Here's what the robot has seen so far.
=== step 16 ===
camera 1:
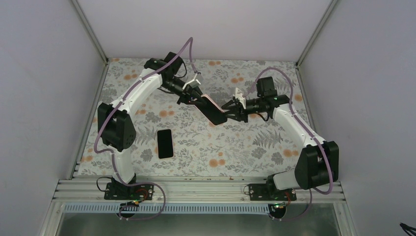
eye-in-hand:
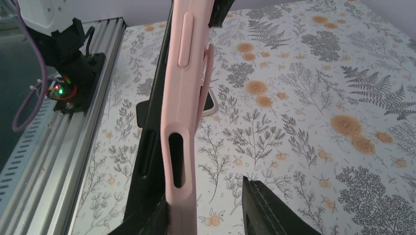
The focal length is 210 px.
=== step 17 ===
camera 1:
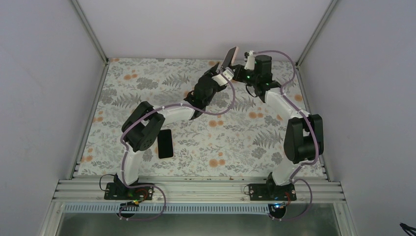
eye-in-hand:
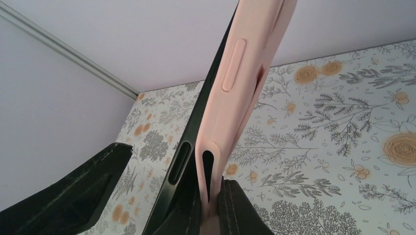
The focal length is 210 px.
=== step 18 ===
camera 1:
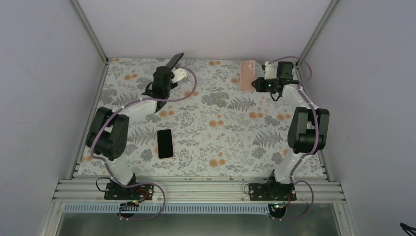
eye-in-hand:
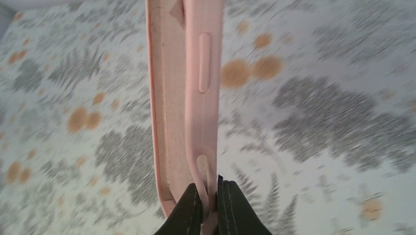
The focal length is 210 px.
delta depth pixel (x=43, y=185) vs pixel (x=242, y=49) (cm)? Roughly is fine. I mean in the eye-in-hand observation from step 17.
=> 55 centimetres
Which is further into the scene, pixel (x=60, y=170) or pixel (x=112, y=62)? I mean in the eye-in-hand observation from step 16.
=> pixel (x=112, y=62)
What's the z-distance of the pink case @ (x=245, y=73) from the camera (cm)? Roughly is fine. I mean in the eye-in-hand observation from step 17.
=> 7 centimetres
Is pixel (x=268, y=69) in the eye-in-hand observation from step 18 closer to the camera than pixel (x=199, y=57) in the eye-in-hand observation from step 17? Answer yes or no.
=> yes
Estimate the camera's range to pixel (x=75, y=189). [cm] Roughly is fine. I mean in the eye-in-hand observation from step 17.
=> 10 centimetres
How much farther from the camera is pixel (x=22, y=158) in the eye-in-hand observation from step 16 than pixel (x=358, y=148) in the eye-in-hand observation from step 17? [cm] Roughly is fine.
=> 11 centimetres
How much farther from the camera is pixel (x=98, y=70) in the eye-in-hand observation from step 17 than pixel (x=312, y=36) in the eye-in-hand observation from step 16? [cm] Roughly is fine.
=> 19 centimetres
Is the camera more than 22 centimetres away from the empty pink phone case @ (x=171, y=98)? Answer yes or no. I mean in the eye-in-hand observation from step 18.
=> no
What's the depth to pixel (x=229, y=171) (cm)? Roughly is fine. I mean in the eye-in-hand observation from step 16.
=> 33 centimetres
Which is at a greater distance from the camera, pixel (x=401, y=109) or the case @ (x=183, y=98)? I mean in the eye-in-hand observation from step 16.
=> pixel (x=401, y=109)
